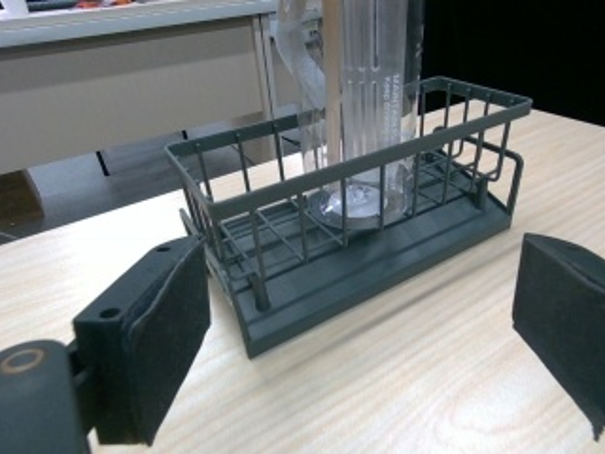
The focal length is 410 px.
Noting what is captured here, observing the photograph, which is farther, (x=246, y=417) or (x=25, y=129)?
(x=25, y=129)

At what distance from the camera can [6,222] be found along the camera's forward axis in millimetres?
1734

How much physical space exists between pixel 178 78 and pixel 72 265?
4.387 ft

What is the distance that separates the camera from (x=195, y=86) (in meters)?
1.570

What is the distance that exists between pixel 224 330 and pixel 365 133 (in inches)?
6.14

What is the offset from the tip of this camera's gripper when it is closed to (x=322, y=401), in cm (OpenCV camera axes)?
(-0.6, 8.9, 11.2)

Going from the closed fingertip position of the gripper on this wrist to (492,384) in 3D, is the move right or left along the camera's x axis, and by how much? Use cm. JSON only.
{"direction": "right", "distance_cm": 8.9}

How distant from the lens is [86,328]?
0.217 feet

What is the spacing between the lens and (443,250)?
30.5 centimetres

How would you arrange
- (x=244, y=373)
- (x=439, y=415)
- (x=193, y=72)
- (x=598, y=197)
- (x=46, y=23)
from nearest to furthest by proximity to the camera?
(x=439, y=415) → (x=244, y=373) → (x=598, y=197) → (x=46, y=23) → (x=193, y=72)

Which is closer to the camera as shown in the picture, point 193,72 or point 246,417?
point 246,417

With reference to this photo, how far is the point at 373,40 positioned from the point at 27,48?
144.2 cm

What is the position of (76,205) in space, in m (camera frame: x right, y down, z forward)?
(-0.979, -0.095, 1.846)

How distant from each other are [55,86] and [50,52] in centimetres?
10.3

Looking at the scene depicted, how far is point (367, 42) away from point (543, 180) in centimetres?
28.7

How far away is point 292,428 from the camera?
213 mm

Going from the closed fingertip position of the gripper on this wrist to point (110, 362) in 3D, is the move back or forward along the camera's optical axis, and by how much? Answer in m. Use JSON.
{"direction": "back", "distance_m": 0.045}

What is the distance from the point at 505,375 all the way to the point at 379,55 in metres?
0.191

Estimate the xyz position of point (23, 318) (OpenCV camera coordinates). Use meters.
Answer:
(-0.194, 0.064, 0.298)

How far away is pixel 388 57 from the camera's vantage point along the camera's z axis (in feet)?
0.708

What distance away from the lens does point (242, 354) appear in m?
0.257

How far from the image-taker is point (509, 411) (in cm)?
20.8

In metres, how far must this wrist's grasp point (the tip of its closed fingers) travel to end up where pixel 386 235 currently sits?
0.203

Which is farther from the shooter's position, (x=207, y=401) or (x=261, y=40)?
(x=261, y=40)

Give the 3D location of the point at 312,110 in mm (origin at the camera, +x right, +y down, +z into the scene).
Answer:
(7, -70, 247)

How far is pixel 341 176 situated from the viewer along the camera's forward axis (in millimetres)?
221

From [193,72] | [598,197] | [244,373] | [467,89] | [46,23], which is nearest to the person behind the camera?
[244,373]
